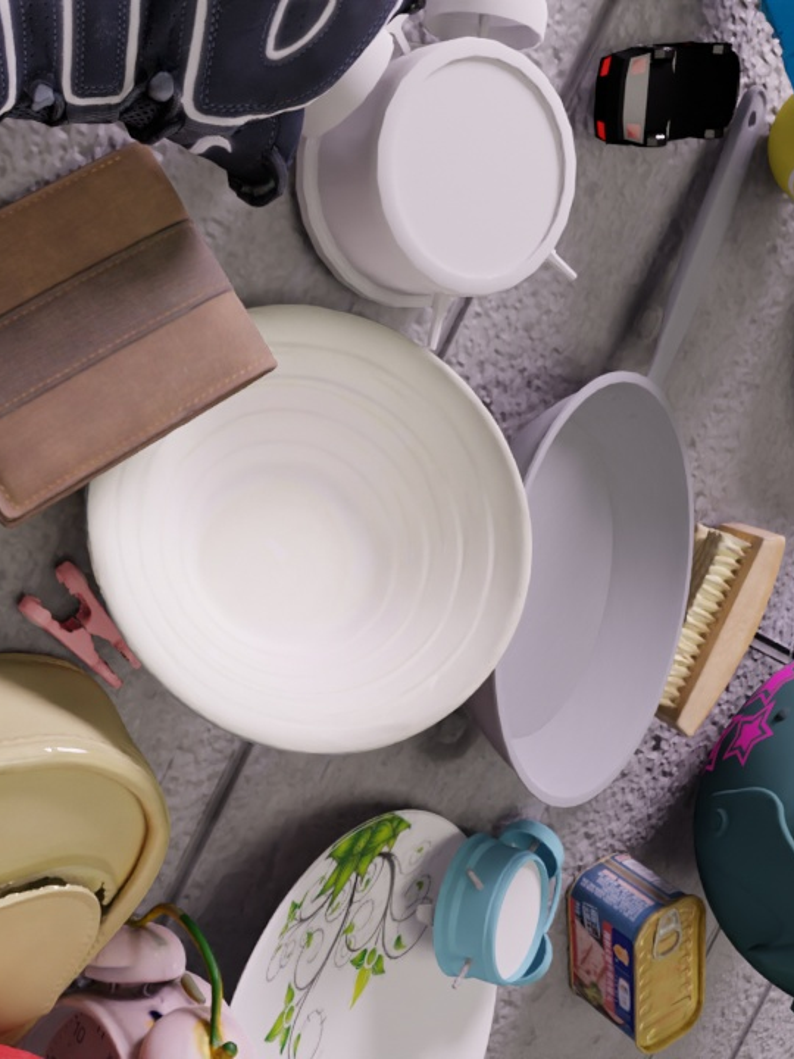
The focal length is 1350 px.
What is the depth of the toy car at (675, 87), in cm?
60.6
